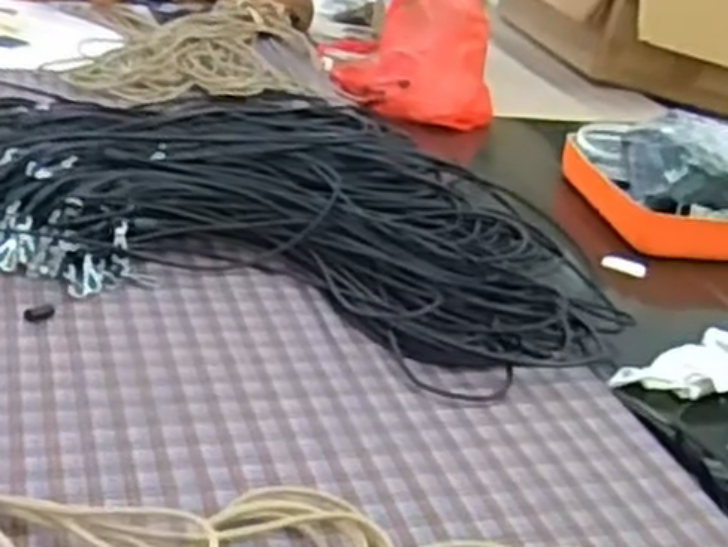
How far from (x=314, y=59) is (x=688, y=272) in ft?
2.27

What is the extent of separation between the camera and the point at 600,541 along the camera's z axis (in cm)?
61.5

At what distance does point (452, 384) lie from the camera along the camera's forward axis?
76.7 cm

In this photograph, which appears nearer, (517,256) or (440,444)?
(440,444)

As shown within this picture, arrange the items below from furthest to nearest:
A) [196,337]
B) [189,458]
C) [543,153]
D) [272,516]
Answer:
[543,153] → [196,337] → [189,458] → [272,516]

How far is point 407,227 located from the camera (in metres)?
0.93

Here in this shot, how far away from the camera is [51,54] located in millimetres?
1423

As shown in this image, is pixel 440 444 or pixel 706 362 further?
pixel 706 362

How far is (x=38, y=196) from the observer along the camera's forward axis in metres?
0.87

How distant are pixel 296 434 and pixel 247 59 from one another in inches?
34.26

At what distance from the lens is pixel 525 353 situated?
81.1cm

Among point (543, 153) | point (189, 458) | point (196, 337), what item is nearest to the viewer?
point (189, 458)

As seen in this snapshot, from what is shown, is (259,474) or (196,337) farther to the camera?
(196,337)

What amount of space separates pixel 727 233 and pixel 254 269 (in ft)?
1.79

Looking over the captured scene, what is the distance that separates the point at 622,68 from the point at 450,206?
0.90 meters

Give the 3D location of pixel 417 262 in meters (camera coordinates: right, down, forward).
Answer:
(0.045, -0.009, 0.896)

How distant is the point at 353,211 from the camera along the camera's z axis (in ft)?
3.09

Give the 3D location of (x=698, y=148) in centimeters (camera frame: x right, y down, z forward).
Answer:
(36.8, -13.7, 118.9)

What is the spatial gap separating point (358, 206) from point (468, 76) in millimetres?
593

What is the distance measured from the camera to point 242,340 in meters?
0.80

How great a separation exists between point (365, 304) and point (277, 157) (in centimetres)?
22.1

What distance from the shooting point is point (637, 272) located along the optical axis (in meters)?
1.09

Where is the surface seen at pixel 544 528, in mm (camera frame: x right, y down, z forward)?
(105, 147, 623)
